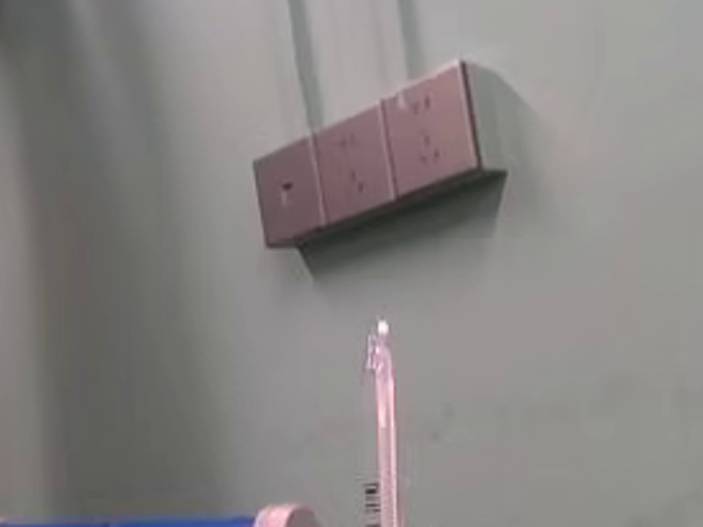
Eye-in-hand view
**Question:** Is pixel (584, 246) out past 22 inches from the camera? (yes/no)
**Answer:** Yes.

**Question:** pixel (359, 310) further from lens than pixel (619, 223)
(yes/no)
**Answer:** Yes.

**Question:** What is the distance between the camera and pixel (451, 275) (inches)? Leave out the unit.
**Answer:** 33.7

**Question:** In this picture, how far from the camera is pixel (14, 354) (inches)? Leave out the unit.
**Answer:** 55.4

